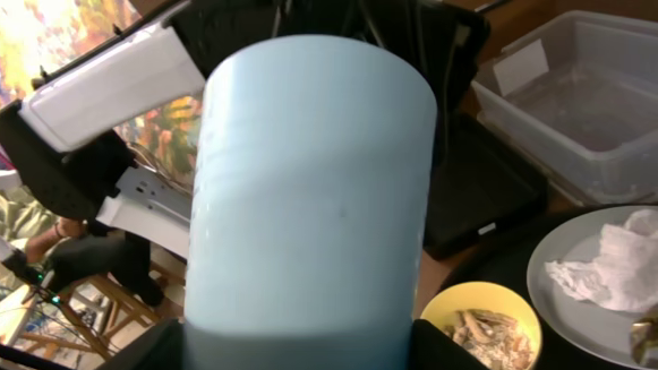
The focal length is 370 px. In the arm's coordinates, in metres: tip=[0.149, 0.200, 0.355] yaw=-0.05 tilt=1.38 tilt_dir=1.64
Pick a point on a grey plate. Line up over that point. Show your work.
Grey plate: pixel (591, 326)
Going straight down, the gripper lands: below the image
Gap right in the image: about 0.131 m
Gap up in the image: about 0.164 m
Image right, in the arm's axes = (cos(yaw), sin(yaw)) = (cos(-0.05), sin(-0.05)) = (0.999, -0.050)
Image up, in the arm's axes = (-sin(yaw), cos(yaw)) = (0.050, 0.999)
Move = gap right * image right + gap up * image up = 0.131 * (0.999, -0.050) + 0.164 * (0.050, 0.999) = (0.139, 0.157) m
Goal = tip + move = (0.149, 0.200) + (0.139, 0.157) = (0.288, 0.357) m
Length of the move = sqrt(0.139^2 + 0.157^2) = 0.210 m
Lined up before moving (within 0.02 m)? 0.210 >= 0.02, so no
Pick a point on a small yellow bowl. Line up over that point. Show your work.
Small yellow bowl: pixel (475, 294)
Going straight down, the gripper lands: below the image
Gap right in the image: about 0.043 m
Gap up in the image: about 0.217 m
Image right, in the arm's axes = (cos(yaw), sin(yaw)) = (cos(-0.05), sin(-0.05)) = (0.999, -0.050)
Image up, in the arm's axes = (-sin(yaw), cos(yaw)) = (0.050, 0.999)
Move = gap right * image right + gap up * image up = 0.043 * (0.999, -0.050) + 0.217 * (0.050, 0.999) = (0.054, 0.215) m
Goal = tip + move = (0.149, 0.200) + (0.054, 0.215) = (0.203, 0.415) m
Length of the move = sqrt(0.054^2 + 0.215^2) = 0.222 m
Lined up before moving (within 0.02 m)? 0.222 >= 0.02, so no
